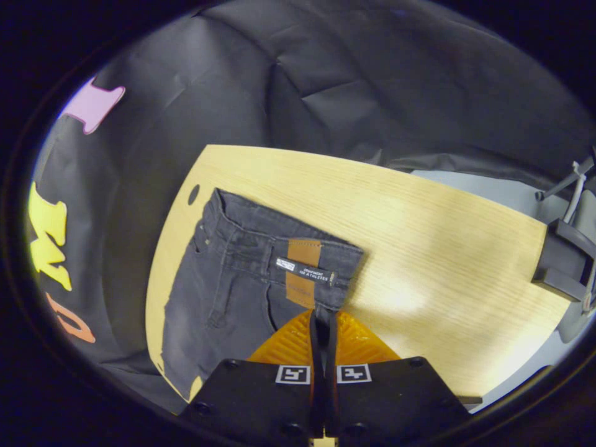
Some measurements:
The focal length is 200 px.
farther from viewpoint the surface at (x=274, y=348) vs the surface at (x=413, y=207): The surface at (x=413, y=207).
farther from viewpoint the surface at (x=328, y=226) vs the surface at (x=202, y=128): The surface at (x=202, y=128).
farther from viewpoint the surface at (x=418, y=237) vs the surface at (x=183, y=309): The surface at (x=183, y=309).
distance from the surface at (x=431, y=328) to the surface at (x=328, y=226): 5.1 inches.
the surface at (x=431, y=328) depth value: 3.8 inches.
